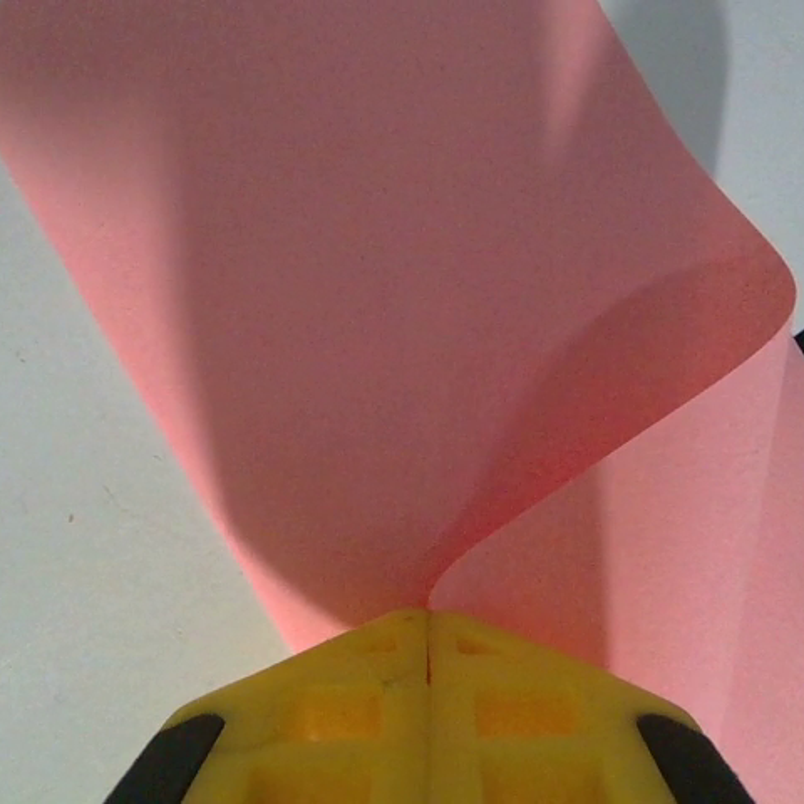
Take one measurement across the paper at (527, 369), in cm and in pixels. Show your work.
True span ≈ 10.1 cm
Endpoints: (232, 543), (758, 234)
Span in pixels = sqrt((758 - 232)^2 + (543 - 234)^2) = 610 px
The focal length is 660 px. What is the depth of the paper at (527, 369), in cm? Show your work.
Depth = focal length * true span / span in pixels = 660 * 10.1 / 610 = 10.9 cm
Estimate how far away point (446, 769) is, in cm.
5.6
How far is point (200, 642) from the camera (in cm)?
9.7
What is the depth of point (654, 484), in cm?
10.8
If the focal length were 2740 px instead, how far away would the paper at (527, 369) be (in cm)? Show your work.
Depth = focal length * true span / span in pixels = 2740 * 10.1 / 610 = 45.4 cm
